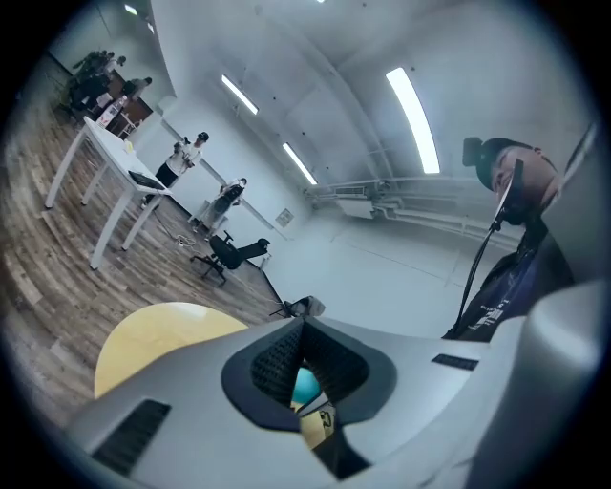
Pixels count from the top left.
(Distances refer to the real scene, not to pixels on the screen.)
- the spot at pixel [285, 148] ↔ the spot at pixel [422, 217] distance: 10.7 ft.
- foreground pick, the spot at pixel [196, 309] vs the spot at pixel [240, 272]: The spot at pixel [196, 309].
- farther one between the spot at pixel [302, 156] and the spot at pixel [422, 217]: The spot at pixel [302, 156].
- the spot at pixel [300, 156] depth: 11.9 ft.
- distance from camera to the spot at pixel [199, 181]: 10.9 ft.
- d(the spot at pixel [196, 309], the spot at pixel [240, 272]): 10.8 ft.
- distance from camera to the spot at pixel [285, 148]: 10.2 ft.
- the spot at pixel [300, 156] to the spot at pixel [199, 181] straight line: 9.6 ft.
